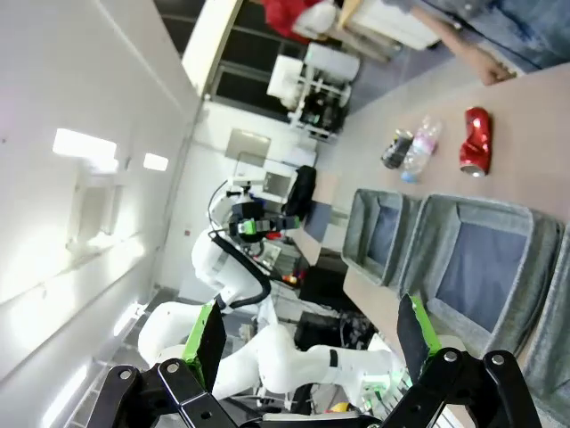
(1) what depth is pixel (31,366) at
Tell me briefly.
Solution: Looks like 5.7 ft.
(2) please estimate depth for pixel (253,47)
Tell me briefly.
Solution: 14.5 ft, roughly.
(3) Need to know if pixel (161,389) is further from the camera than pixel (95,135). (yes/no)
Solution: no
(4) how far away is pixel (254,94) from the camera in this shot
Tell me briefly.
Solution: About 15.4 ft from the camera.
(5) Camera distance of pixel (118,73)? Tell me briefly.
Solution: The depth is 7.9 ft.
